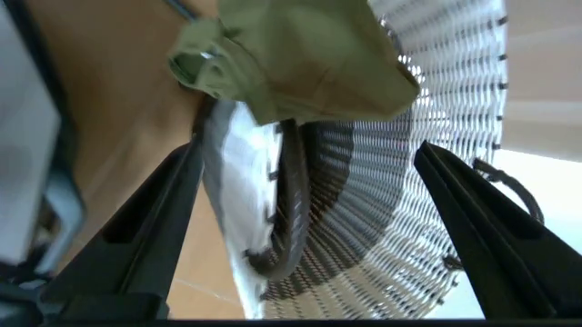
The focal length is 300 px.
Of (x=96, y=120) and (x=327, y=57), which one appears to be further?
(x=96, y=120)

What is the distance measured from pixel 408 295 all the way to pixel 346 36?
0.387 m

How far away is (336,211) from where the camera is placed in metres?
0.638

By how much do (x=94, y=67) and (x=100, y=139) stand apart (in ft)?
0.444

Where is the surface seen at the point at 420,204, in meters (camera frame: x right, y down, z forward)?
(0.216, 0.067, 0.481)

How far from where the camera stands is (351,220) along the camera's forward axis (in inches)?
23.51

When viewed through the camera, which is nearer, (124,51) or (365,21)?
(365,21)

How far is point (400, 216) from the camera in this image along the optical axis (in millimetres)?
516

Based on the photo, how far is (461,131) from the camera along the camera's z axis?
439mm

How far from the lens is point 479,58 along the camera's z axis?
406 mm

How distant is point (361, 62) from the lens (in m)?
0.202

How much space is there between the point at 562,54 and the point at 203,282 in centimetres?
96.7

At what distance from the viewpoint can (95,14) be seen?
524 mm

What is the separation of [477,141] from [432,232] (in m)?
0.148

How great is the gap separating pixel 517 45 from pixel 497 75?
0.400 metres

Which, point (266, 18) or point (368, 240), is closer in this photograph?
point (266, 18)

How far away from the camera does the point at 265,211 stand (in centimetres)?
25.2

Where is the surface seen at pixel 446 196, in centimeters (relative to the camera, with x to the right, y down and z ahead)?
(7.9, 1.6, 14.8)

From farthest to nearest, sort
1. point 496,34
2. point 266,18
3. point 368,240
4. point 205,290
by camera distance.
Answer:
1. point 205,290
2. point 368,240
3. point 496,34
4. point 266,18

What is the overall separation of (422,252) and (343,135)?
0.297 metres

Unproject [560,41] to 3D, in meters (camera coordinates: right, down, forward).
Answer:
(0.554, -0.249, 0.595)

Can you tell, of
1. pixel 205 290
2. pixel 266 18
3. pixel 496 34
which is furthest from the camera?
pixel 205 290

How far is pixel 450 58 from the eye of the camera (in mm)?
438
